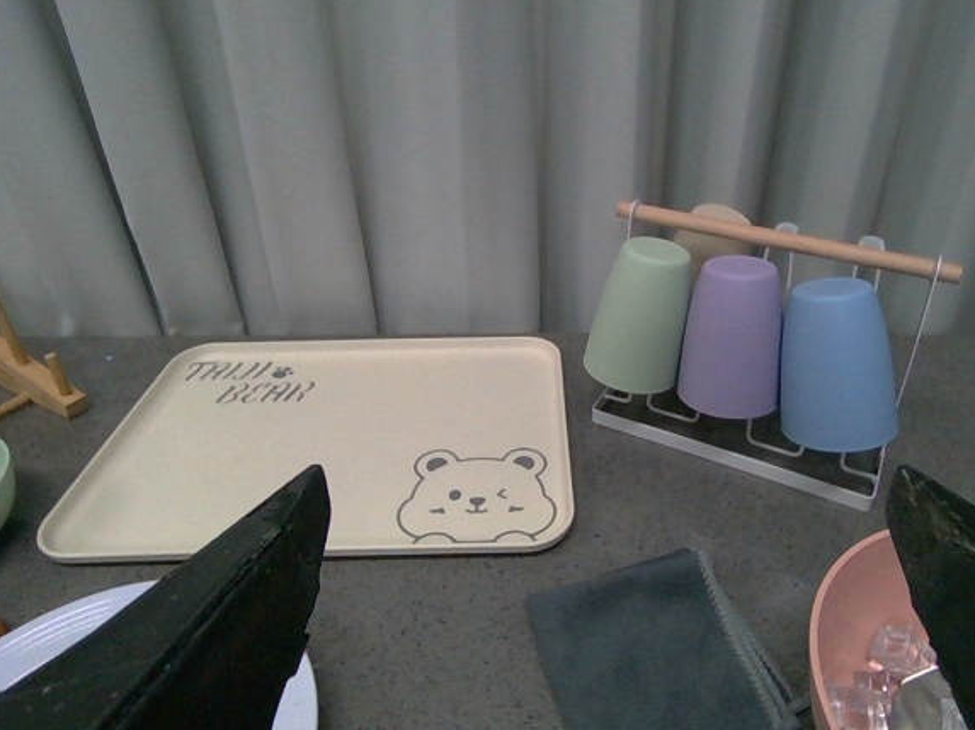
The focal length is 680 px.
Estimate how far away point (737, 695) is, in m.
0.366
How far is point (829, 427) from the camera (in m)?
0.461
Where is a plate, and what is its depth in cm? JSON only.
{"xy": [24, 649], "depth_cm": 37.7}
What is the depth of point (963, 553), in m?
0.084
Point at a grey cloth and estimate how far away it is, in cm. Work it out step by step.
Pixel: (645, 645)
Edge pixels: (554, 695), (750, 635)
Size in pixels = sqrt((750 - 554)^2 + (695 - 635)^2) = 205 px
Physical size: about 12.1 cm
Distance from the camera = focal length * physical size / size in pixels = 680 * 12.1 / 205 = 40.1 cm
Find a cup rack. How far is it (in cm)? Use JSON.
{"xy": [754, 448], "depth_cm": 54.3}
